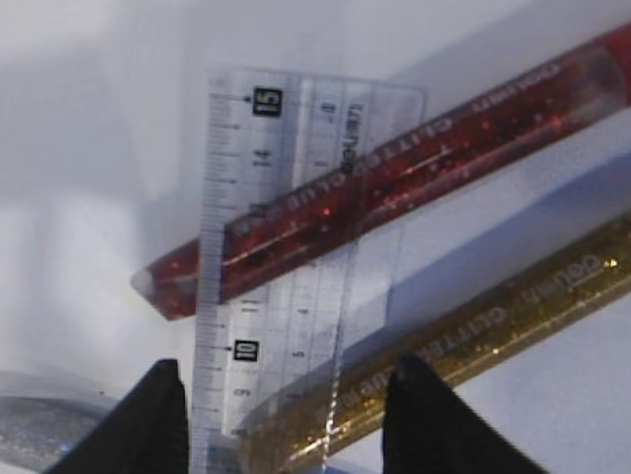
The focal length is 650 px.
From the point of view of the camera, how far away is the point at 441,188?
0.404 ft

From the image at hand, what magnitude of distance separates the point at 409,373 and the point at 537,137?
48 mm

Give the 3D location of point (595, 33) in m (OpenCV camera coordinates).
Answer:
(0.051, -0.037, 0.123)

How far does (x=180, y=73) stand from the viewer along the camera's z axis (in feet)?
0.399

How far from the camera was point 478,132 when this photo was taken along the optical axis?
0.119 metres

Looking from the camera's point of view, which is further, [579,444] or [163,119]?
[579,444]

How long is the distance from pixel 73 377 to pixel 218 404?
0.035 meters

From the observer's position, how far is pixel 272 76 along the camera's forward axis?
0.114 meters

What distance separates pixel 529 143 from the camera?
0.394 feet

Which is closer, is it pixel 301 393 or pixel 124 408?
pixel 124 408

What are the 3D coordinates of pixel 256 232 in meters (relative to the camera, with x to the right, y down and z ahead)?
(-0.011, -0.001, 0.124)

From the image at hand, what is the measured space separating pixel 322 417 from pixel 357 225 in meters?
0.045

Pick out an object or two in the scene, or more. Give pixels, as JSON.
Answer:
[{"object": "clear ruler", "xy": [280, 330]}]

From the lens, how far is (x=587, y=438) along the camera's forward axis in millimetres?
160

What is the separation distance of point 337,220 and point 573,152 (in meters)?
0.050

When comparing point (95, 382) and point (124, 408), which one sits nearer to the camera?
point (124, 408)

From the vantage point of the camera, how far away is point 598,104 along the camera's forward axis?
11.8cm

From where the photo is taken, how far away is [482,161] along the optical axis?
121 mm
